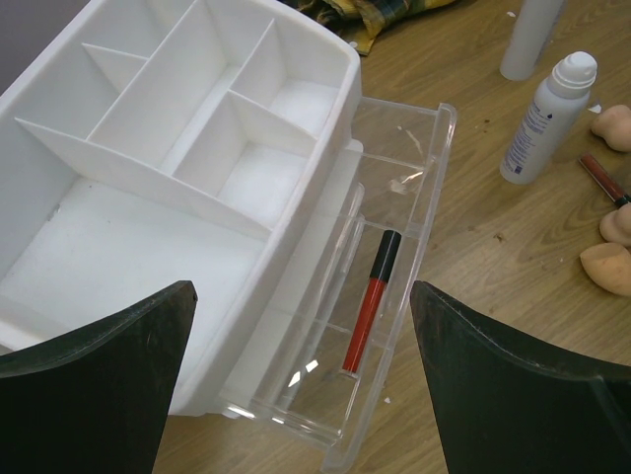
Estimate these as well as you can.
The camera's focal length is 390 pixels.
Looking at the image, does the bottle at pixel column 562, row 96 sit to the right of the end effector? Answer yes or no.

Yes

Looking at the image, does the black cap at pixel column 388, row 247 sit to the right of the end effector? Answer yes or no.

Yes

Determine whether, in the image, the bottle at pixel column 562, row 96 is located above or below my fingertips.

Above

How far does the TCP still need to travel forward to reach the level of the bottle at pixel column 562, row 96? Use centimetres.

22.9 centimetres

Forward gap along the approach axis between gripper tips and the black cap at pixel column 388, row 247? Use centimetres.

8.6 centimetres

